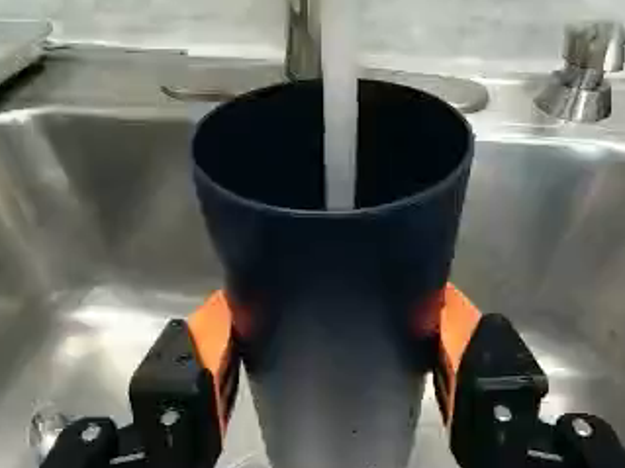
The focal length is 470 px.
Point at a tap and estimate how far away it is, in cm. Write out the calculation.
Pixel: (594, 49)
Opposite edges: (568, 119), (597, 22)
Apparent size = sqrt((597 - 568)^2 + (119 - 22)^2) = 101 px
Physical size: about 6.6 cm
Depth = focal length * physical size / apparent size = 470 * 6.6 / 101 = 30.7 cm
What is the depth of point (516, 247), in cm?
36.9
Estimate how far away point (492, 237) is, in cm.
36.8
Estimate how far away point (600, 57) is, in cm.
30.9
